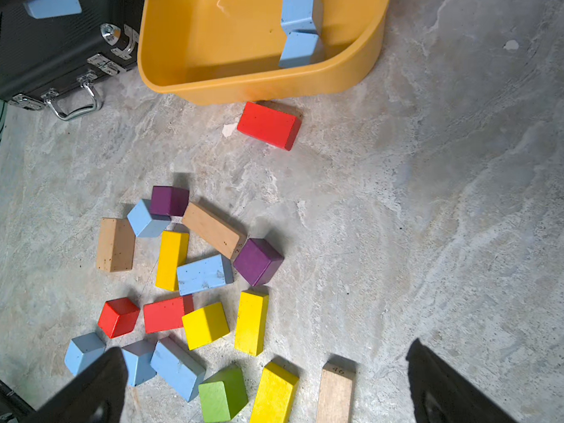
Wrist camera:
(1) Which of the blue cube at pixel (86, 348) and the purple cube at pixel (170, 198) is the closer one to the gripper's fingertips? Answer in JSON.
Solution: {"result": "purple cube"}
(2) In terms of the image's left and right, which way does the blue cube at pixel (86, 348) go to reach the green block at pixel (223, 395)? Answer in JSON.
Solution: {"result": "right"}
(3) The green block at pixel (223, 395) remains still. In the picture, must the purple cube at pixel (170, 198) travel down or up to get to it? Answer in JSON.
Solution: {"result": "down"}
